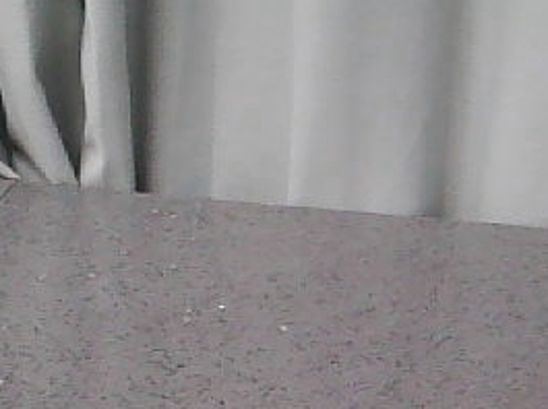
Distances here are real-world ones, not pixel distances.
The Euclidean distance from the spot at pixel (158, 174) to the spot at pixel (408, 253) measures 20 centimeters.
The camera is separated from the spot at pixel (408, 253) by 66 centimeters.
The camera sees the spot at pixel (385, 354) at a depth of 55 centimeters.
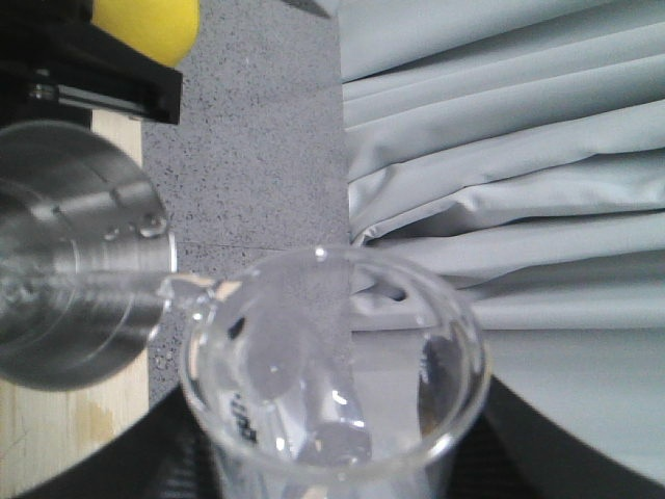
The Euclidean distance from the spot at pixel (144, 110) to the spot at pixel (161, 238) measures 8 centimeters.
The camera is separated from the spot at pixel (144, 110) by 17 centimeters.
The camera sees the spot at pixel (19, 439) at a depth of 21 centimeters.
